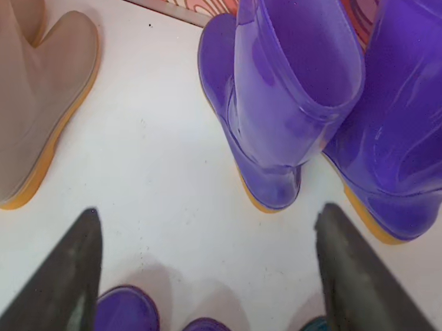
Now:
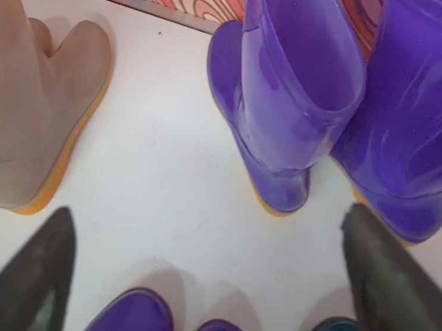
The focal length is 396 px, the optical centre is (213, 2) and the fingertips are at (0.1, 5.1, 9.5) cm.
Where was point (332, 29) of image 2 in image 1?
[329, 22]
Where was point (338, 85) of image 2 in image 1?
[335, 80]
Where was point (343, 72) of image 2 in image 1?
[341, 66]
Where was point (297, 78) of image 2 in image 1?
[294, 71]
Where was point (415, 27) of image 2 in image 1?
[414, 22]
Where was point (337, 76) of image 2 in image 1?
[334, 71]
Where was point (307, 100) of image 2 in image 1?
[304, 95]
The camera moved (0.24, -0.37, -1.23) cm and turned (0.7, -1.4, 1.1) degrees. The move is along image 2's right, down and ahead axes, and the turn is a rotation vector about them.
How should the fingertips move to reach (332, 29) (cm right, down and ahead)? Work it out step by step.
Match in image 1: (329, 22)
Lens distortion: small
Corrected for the turn = (329, 22) rotated by (-0.7, 1.4, -1.1) degrees = (340, 25)
Shift in x = 340 − 332 = 8 px, too small to triangulate
Depth by eye ≈ 25.7 cm
Right of the camera ≈ 7.8 cm
Down from the camera ≈ 1.6 cm
Offset = (right, down, depth) − fingertips = (7.8, 1.6, 25.7) − (0.1, 5.1, 9.5) = (7.7, -3.5, 16.2) cm
Would the fingertips close on that exact spot? no
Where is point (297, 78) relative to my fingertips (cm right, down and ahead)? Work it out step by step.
Match in image 1: (294, 71)
Lens distortion: small
Corrected for the turn = (294, 71) rotated by (-0.7, 1.4, -1.1) degrees = (306, 75)
Shift in x = 306 − 297 = 9 px, too small to triangulate
Depth by eye ≈ 24.2 cm
Right of the camera ≈ 5.2 cm
Down from the camera ≈ 4.3 cm
Offset = (right, down, depth) − fingertips = (5.2, 4.3, 24.2) − (0.1, 5.1, 9.5) = (5.1, -0.8, 14.7) cm
Would the fingertips close on that exact spot? no
